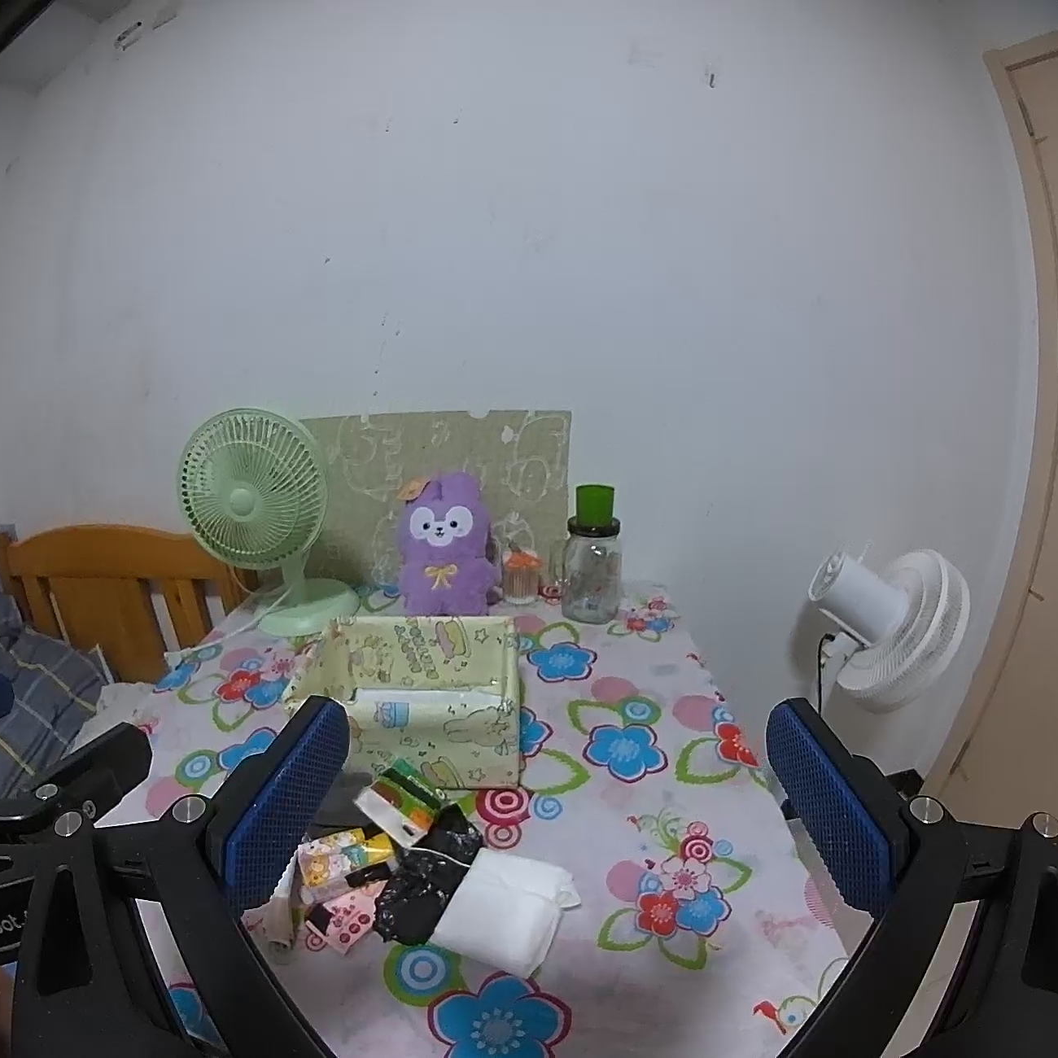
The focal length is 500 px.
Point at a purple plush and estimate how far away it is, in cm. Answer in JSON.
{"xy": [446, 578], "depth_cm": 68.0}
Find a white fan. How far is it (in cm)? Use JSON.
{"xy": [902, 618], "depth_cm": 65.9}
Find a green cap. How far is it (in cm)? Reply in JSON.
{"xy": [595, 501], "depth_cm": 65.9}
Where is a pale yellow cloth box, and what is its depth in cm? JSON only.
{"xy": [455, 725], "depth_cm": 37.0}
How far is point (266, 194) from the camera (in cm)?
56.4
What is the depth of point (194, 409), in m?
0.687
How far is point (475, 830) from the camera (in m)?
0.337
